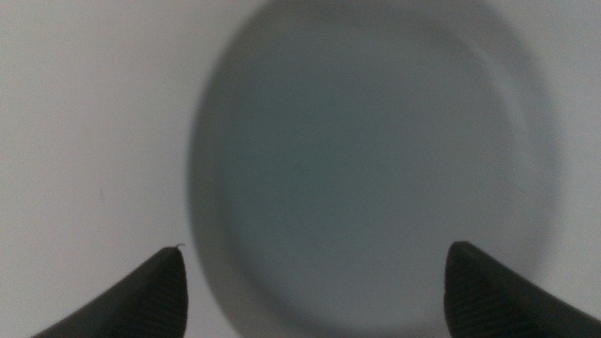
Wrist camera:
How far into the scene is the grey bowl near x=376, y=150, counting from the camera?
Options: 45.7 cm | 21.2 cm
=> 21.2 cm
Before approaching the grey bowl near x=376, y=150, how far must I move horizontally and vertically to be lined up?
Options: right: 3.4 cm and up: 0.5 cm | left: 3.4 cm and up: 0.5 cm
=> right: 3.4 cm and up: 0.5 cm
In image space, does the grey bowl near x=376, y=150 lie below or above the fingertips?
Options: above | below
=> above
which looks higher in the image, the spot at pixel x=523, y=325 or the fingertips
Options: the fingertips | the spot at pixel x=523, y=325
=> the fingertips
